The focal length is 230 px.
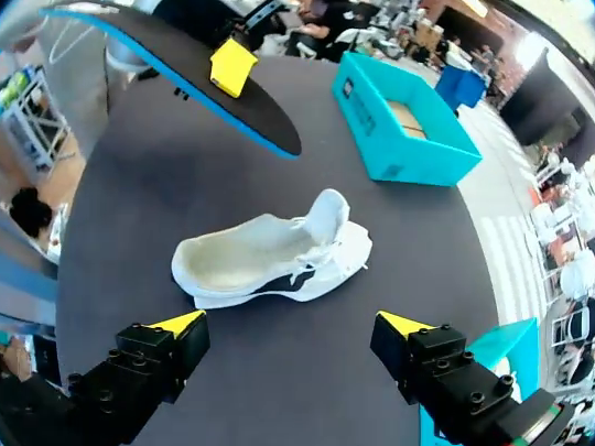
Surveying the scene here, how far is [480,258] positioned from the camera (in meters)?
0.471

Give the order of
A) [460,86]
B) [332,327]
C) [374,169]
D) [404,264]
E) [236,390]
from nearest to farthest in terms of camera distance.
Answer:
[236,390] < [332,327] < [404,264] < [374,169] < [460,86]

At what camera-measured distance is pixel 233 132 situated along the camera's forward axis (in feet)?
1.517

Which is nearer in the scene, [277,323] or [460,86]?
[277,323]

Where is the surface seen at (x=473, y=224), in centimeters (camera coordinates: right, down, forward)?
(49.6, -0.2, 51.8)

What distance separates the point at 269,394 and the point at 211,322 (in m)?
0.137

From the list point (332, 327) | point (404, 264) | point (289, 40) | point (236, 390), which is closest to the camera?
point (236, 390)

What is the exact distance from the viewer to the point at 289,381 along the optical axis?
27.9 centimetres

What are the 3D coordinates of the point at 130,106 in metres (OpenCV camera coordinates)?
(-0.447, -0.322, 0.448)

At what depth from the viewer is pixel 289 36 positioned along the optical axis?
164.8 cm

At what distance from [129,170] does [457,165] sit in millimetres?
733

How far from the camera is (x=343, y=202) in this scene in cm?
21.9

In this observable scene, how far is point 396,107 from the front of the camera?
2.198ft

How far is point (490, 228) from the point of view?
5.762 feet

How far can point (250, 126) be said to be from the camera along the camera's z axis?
112 millimetres

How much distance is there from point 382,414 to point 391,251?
30.4 centimetres

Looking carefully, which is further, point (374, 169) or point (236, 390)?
point (374, 169)

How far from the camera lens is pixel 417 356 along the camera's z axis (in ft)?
0.215

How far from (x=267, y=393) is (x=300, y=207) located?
0.312 metres

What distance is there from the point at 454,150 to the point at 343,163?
25.7 cm

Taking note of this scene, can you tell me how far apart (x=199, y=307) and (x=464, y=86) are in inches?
130.80

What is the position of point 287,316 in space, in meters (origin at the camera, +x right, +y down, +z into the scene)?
(-0.015, 0.138, 0.323)
